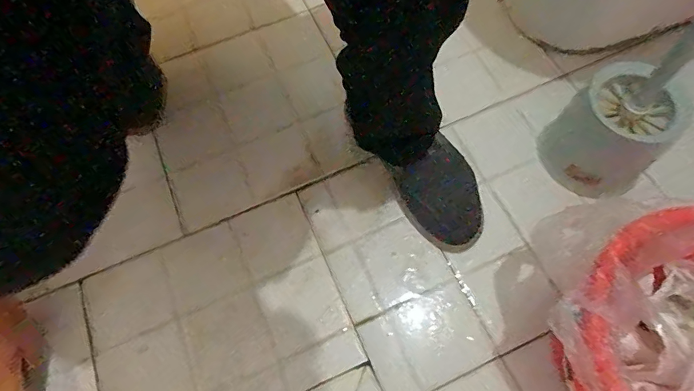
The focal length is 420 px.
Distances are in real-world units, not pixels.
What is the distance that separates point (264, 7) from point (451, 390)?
25.86 inches

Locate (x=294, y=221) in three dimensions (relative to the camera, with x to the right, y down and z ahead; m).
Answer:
(-0.072, 0.036, 0.582)

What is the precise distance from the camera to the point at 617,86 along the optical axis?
50.2 centimetres

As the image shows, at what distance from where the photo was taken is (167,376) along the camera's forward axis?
51.7cm

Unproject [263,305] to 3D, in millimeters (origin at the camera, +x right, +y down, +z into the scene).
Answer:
(-105, 138, 536)

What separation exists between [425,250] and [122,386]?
1.319 feet

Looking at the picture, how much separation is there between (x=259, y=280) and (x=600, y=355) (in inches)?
14.99

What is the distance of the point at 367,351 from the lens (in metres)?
0.516

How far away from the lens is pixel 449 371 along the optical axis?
1.658 ft

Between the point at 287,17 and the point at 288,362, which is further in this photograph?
the point at 287,17

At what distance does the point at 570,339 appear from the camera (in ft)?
1.122

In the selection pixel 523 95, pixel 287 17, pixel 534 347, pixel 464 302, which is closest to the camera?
pixel 534 347

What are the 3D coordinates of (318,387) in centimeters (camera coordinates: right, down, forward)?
(-3.3, 22.4, 49.8)

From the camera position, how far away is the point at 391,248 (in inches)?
22.10

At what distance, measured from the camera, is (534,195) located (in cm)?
59.0

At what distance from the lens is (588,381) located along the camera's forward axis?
1.095 ft

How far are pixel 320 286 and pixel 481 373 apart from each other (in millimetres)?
218

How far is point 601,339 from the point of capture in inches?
13.05

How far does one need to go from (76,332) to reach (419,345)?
423mm

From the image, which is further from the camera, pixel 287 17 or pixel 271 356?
pixel 287 17

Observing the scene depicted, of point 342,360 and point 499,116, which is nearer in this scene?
point 342,360

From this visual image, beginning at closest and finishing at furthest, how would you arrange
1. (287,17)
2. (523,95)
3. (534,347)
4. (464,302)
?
(534,347) → (464,302) → (523,95) → (287,17)

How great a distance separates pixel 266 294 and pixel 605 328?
14.60 inches
